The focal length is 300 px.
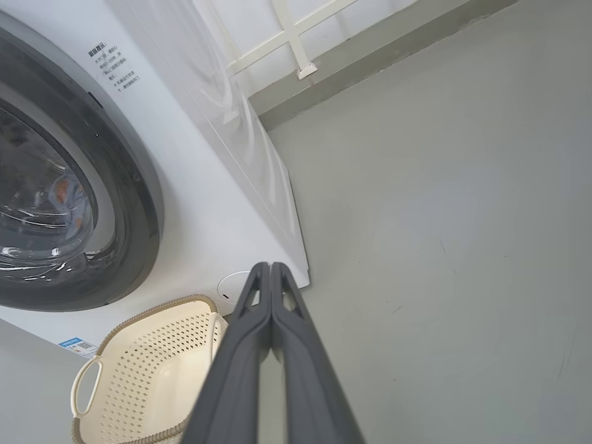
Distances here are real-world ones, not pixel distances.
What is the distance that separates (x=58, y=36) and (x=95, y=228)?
0.231 m

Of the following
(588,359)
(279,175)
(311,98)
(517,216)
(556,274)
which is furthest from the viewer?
(311,98)

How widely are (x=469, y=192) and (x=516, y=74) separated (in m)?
0.353

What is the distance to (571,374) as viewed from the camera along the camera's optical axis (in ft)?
1.075

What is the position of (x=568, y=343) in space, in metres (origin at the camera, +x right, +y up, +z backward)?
(0.296, -0.132, -0.347)

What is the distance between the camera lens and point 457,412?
1.136 feet

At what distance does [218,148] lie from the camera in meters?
0.365

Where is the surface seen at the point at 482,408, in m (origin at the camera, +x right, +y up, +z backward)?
(0.201, -0.202, -0.339)

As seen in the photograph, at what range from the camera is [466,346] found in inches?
15.26

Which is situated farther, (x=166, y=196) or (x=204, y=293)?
(x=204, y=293)

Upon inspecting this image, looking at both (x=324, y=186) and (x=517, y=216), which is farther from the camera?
(x=324, y=186)

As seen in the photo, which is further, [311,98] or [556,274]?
[311,98]

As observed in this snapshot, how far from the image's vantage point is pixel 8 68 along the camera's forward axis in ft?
0.735

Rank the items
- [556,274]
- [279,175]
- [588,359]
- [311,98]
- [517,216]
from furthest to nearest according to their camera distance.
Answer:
[311,98] > [279,175] > [517,216] > [556,274] > [588,359]

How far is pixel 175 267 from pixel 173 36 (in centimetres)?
32.9

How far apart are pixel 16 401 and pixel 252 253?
0.834 m

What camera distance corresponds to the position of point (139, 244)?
36.4 centimetres

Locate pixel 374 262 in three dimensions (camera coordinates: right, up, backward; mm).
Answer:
(133, -69, -529)

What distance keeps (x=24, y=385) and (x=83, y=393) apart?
24.3cm

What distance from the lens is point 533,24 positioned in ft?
2.549

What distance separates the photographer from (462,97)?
71.6 cm

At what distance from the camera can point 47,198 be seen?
459 mm

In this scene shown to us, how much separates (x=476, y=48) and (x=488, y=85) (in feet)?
0.649
